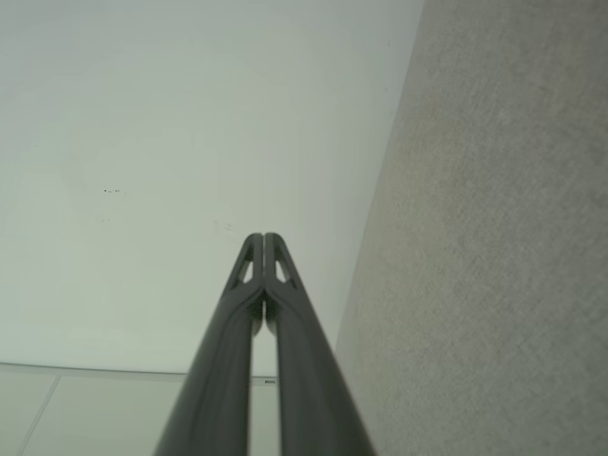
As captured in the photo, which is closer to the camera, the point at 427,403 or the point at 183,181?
the point at 427,403

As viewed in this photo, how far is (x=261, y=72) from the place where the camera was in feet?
1.605

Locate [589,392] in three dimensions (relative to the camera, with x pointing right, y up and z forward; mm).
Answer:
(122, -71, 141)

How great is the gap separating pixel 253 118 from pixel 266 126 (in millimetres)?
27

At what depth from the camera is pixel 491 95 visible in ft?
0.636

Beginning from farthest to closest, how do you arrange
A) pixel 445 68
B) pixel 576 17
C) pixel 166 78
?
1. pixel 166 78
2. pixel 445 68
3. pixel 576 17

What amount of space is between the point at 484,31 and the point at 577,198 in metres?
0.122

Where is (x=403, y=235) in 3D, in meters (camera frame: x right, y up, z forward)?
(0.093, -0.007, 0.307)

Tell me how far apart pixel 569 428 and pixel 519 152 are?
0.135 meters

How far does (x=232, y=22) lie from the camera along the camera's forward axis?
44.6 cm

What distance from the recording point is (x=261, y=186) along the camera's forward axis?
0.577 meters

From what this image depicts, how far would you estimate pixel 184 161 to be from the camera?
537mm

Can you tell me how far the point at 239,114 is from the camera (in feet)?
1.695

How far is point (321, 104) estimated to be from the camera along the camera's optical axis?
1.714ft

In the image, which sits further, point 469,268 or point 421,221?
point 421,221

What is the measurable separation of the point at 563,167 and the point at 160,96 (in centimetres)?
52.6

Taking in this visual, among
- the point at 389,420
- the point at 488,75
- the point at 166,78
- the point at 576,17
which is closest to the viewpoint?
the point at 576,17

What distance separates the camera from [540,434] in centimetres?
16.4

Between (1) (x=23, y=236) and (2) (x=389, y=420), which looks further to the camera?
(1) (x=23, y=236)

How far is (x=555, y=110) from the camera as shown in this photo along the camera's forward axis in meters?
0.154

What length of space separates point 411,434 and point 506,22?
321mm

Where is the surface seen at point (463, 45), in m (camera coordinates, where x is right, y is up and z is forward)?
(0.108, 0.124, 0.219)

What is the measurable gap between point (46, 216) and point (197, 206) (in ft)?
1.023
